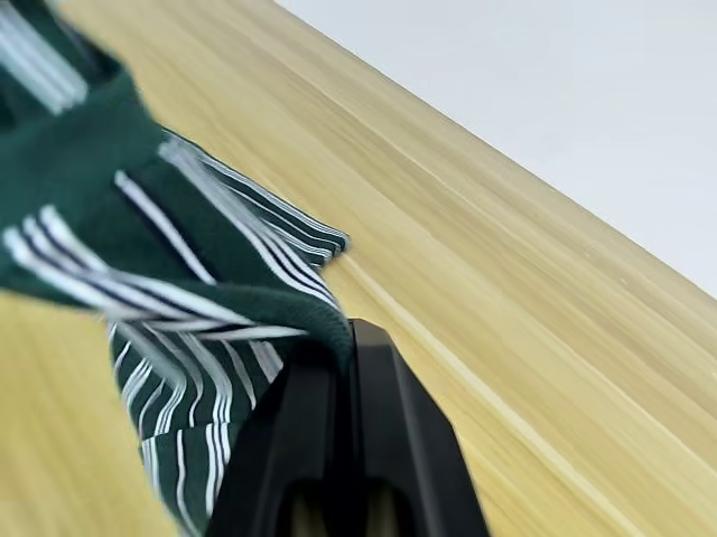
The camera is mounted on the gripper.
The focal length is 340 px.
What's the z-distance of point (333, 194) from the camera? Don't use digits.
Thirty-three centimetres

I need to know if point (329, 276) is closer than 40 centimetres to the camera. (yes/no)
Yes

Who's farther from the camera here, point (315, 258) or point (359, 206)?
Point (359, 206)

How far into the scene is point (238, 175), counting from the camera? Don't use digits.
Twenty-nine centimetres

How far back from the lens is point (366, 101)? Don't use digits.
Forty-seven centimetres

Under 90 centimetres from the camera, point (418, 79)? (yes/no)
Yes

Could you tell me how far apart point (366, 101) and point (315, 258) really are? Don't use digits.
Thirty-two centimetres

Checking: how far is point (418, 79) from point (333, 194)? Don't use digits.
Twenty-eight centimetres

